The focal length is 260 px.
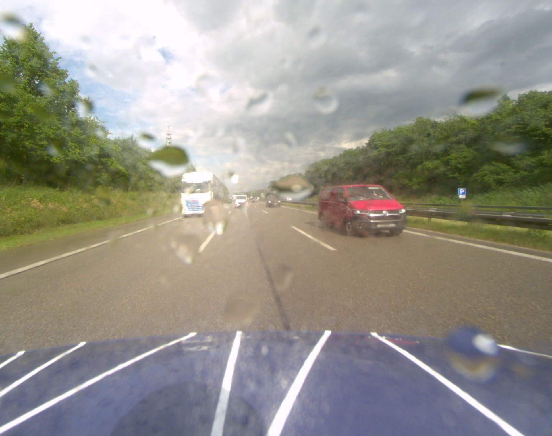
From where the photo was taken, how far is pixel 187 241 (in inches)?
401

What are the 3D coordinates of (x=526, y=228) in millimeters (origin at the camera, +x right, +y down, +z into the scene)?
(6720, 238, 8241)

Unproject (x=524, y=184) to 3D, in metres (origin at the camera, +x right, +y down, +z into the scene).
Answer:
(30.73, -4.42, 37.54)

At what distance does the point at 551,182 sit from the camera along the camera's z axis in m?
34.0

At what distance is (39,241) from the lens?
9975 mm

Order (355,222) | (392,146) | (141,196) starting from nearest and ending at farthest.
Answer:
(355,222) → (141,196) → (392,146)

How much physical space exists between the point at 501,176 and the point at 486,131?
14199mm

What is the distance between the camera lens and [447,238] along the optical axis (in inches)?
403

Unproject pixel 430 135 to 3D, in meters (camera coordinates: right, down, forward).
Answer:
(33.70, -18.47, 62.63)

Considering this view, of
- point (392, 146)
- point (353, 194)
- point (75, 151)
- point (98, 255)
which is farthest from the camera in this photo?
point (392, 146)

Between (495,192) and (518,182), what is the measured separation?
244 centimetres

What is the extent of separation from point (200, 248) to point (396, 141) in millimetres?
61477

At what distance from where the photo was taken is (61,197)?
17.2m

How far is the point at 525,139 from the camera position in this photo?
3949 cm

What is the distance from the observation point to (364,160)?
76659mm

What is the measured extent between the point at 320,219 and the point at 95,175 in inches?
952

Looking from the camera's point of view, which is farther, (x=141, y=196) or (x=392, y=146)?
(x=392, y=146)

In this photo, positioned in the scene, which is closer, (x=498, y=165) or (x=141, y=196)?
(x=141, y=196)

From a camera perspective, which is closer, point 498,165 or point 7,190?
point 7,190

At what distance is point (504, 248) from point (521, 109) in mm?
44535

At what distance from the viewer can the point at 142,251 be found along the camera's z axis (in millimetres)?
8102

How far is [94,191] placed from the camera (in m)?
23.9

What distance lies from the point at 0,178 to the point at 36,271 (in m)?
16.0
